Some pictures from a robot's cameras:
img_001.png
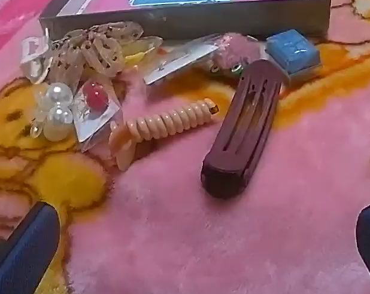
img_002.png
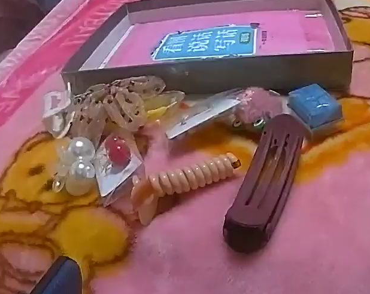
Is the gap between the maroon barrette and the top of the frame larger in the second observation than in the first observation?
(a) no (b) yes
(b) yes
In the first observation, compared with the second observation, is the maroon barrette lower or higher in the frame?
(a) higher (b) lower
(a) higher
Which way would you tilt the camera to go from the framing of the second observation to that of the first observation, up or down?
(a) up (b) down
(b) down
